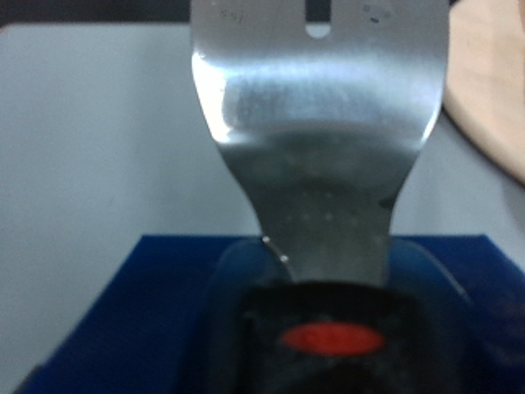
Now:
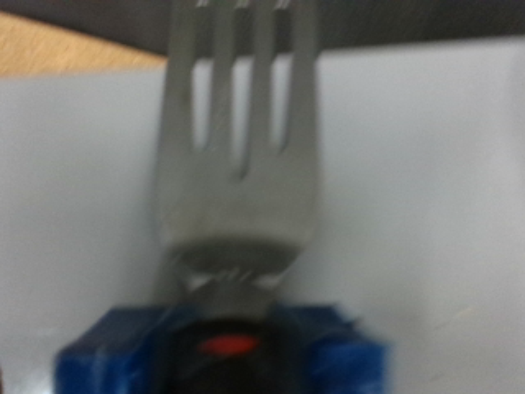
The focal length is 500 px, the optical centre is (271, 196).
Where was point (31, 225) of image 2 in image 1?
[93, 100]
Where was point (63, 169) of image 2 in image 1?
[114, 73]
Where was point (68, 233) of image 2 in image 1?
[114, 106]
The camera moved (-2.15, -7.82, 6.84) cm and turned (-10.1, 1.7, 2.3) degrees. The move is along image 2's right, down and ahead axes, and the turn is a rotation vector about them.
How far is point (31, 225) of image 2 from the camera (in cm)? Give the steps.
Match in image 1: (93, 100)
Lens distortion: small
Corrected for the turn = (93, 100) rotated by (10.1, -1.7, -2.3) degrees = (61, 11)
Parallax in y = 11 - 225 = -214 px
Pixels from centre = 11 - 196 = -185 px
Depth = (focal length * move down - pixels from centre * move ahead) / parallax = (500 * (-7.82) - (-185) * 6.84) / (-214) = (-3910 - (-1265.4)) / (-214) = -2644.6 / (-214) = 12.4 cm
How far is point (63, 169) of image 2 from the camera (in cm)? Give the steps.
Match in image 1: (114, 73)
Lens distortion: small
Corrected for the turn = (114, 73) rotated by (10.1, -1.7, -2.3) degrees = (80, -20)
Parallax in y = -20 - 169 = -189 px
Pixels from centre = -20 - 196 = -216 px
Depth = (focal length * move down - pixels from centre * move ahead) / parallax = (500 * (-7.82) - (-216) * 6.84) / (-189) = (-3910 - (-1477.44)) / (-189) = -2432.56 / (-189) = 12.9 cm
